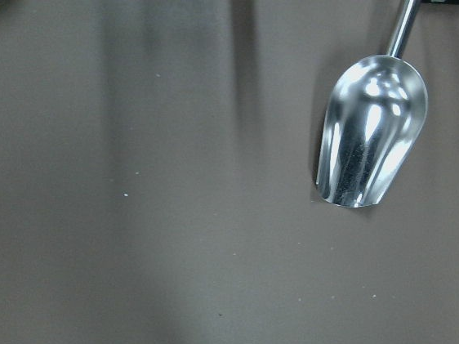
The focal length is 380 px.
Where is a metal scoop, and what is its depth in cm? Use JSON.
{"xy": [377, 104], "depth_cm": 36.7}
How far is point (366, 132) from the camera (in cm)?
37.3
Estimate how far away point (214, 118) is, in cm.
37.6
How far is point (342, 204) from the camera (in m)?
0.386
